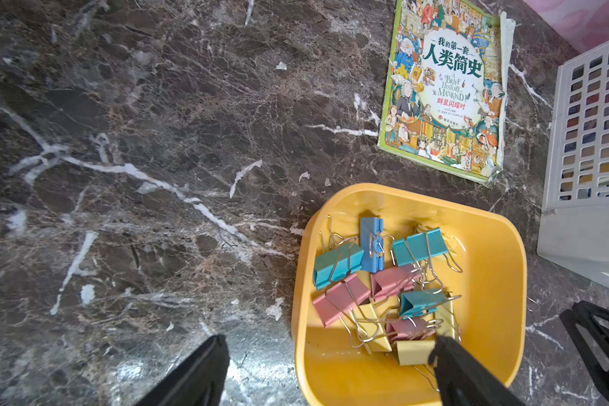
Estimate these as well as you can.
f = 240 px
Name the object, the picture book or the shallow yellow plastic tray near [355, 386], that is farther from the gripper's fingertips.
The picture book

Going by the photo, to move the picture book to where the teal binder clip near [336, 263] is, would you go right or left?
Left

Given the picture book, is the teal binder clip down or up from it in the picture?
Down

